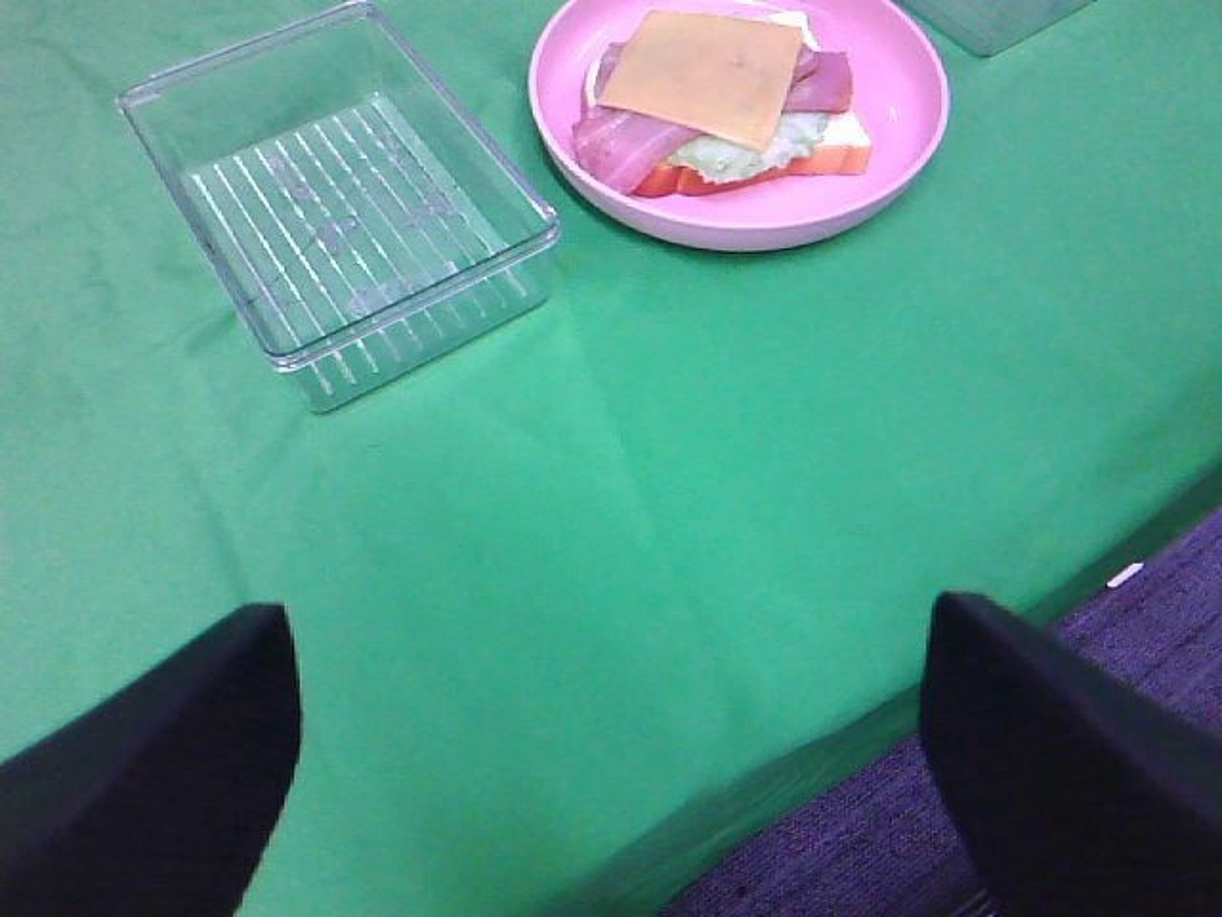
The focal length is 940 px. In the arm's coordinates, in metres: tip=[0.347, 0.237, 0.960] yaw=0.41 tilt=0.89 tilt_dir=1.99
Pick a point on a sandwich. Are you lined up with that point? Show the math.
Sandwich: at (707, 104)
Spot straight below the gripper: (591, 854)
Gap right in the image: about 0.051 m
Gap up in the image: about 0.330 m
Image right, in the arm's axes = (cos(yaw), sin(yaw)) = (cos(0.41), sin(0.41)) = (0.917, 0.399)
Image up, in the arm's axes = (-sin(yaw), cos(yaw)) = (-0.399, 0.917)
Move = gap right * image right + gap up * image up = 0.051 * (0.917, 0.399) + 0.330 * (-0.399, 0.917) = (-0.085, 0.323) m
Goal = tip + move = (0.347, 0.237) + (-0.085, 0.323) = (0.262, 0.560) m
Distance to move = sqrt((-0.085)^2 + 0.323^2) = 0.334 m
Lined up (within 0.02 m)? 0.334 >= 0.02, so no
